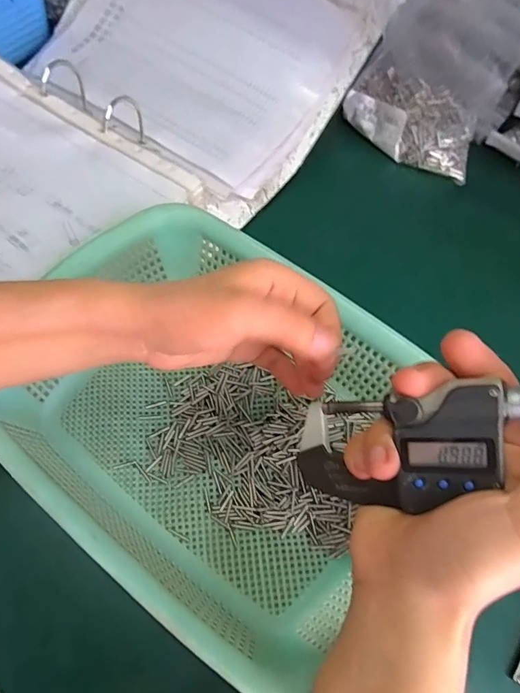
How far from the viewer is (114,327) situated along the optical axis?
0.707ft

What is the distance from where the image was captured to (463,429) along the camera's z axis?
0.578 feet

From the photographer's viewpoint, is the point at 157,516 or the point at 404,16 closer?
the point at 157,516

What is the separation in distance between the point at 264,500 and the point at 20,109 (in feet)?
1.369

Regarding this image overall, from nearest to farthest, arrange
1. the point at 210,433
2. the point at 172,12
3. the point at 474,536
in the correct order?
the point at 474,536 < the point at 210,433 < the point at 172,12

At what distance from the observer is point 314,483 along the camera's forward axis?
216mm

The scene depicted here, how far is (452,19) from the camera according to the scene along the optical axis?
46.8cm

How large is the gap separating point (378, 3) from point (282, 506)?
474mm

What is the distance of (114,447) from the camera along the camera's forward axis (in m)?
0.309

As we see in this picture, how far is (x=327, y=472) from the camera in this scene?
0.698ft

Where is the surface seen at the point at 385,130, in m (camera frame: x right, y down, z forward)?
(0.125, -0.211, 0.493)

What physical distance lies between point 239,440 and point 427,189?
1.176 ft

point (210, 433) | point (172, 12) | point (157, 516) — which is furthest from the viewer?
point (172, 12)

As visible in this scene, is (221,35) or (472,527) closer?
(472,527)

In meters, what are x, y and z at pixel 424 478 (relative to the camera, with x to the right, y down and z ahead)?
(0.070, 0.061, 0.183)

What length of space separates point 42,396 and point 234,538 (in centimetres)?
17.9

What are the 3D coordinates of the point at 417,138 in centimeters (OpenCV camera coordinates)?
(15.7, -20.1, 49.2)

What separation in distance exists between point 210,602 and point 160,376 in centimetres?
17.6

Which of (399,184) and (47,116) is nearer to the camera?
(47,116)

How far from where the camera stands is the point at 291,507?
0.968ft

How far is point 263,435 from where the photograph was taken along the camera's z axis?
12.56 inches

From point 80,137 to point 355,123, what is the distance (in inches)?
11.53

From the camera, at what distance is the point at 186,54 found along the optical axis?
1.646ft
